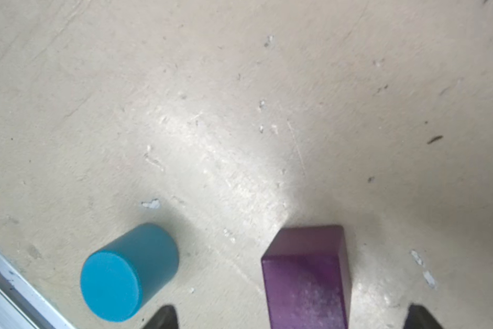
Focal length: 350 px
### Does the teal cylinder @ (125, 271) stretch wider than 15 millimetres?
Yes

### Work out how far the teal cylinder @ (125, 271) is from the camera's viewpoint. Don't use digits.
One hundred forty-six millimetres

